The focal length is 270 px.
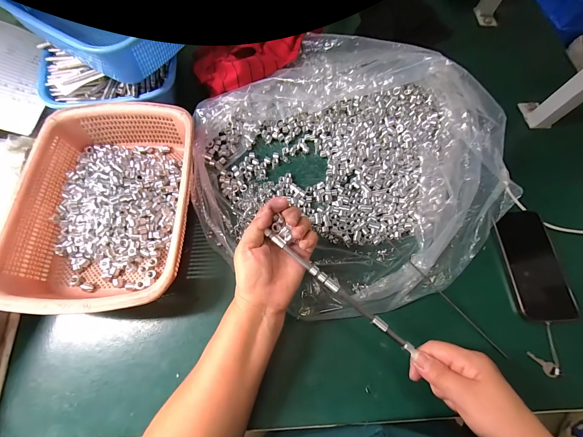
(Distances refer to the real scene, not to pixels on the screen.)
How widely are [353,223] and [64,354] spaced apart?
0.423 m

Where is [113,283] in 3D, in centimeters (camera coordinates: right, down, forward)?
(-24.0, 8.8, 36.4)

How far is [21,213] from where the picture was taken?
34.4 cm

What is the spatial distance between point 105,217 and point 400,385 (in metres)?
0.445

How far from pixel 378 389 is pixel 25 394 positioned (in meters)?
0.428

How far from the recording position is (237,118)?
18.27 inches

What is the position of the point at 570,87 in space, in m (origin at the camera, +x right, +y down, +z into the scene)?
(0.436, -0.204, 0.420)

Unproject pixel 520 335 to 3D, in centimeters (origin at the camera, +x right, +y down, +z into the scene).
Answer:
(31.6, 16.1, 37.1)

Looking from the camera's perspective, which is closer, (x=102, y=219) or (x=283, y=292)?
(x=283, y=292)

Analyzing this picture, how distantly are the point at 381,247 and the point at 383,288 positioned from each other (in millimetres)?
64

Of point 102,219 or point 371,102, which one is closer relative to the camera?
point 102,219

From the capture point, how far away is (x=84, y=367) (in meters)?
0.335

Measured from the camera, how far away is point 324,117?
0.476 metres

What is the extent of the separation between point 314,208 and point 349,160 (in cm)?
10.4

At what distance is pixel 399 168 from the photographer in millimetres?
440

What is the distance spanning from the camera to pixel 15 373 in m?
0.333

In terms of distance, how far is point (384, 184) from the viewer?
434 millimetres

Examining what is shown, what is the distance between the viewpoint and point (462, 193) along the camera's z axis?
0.413 meters

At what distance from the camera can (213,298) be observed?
37.3cm

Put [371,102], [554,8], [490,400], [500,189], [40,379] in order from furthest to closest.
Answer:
[554,8] > [371,102] > [500,189] > [40,379] > [490,400]

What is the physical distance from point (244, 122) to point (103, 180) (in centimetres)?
23.3

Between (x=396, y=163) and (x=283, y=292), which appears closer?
(x=283, y=292)

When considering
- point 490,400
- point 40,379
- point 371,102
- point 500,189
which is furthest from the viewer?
point 371,102
